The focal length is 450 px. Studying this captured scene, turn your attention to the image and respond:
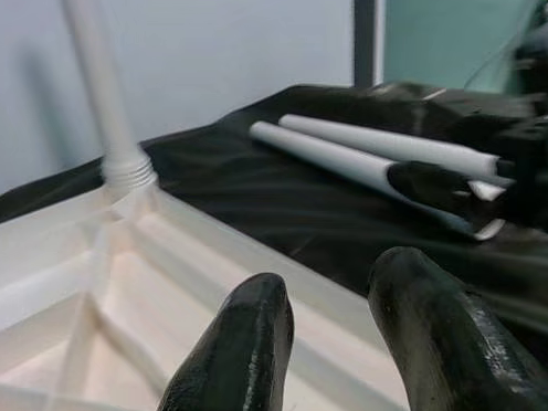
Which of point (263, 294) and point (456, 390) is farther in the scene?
point (263, 294)

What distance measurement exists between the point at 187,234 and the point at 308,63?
617 mm

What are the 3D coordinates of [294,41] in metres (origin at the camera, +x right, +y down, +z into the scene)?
(0.039, -0.311, 0.866)

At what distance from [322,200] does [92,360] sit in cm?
25.3

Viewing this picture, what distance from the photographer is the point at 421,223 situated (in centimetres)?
38.4

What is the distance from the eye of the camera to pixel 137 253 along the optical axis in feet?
1.184

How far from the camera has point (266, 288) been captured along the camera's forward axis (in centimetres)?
8.6

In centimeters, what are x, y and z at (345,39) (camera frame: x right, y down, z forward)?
(14.8, -34.4, 94.1)

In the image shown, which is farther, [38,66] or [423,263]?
[38,66]

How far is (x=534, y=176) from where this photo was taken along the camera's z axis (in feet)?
0.902

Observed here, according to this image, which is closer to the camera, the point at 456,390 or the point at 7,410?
the point at 456,390

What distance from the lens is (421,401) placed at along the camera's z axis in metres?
0.070

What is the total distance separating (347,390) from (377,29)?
0.900m

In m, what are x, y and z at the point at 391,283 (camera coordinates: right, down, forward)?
(0.024, 0.016, 0.089)

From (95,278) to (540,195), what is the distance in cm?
31.1

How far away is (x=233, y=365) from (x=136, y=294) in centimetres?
27.8

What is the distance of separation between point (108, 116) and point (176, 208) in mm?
100

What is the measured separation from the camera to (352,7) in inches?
36.88

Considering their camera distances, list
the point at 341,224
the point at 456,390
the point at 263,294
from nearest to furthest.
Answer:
the point at 456,390 → the point at 263,294 → the point at 341,224

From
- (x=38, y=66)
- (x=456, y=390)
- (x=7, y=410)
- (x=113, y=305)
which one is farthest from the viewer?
(x=38, y=66)

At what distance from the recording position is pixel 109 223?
15.34 inches

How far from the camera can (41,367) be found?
0.919 feet

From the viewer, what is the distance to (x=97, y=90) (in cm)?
39.0
